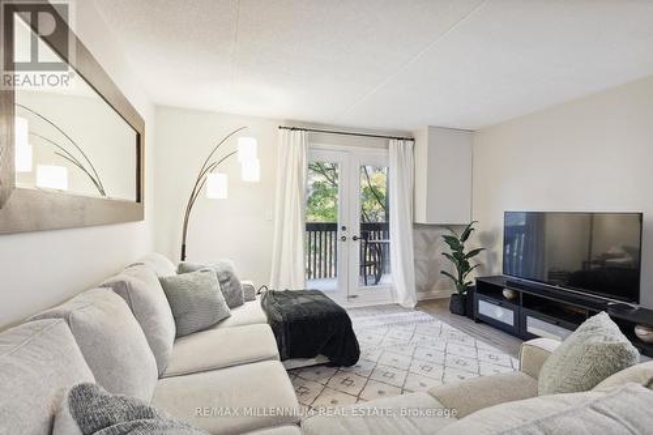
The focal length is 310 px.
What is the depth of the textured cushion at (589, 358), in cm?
103.4
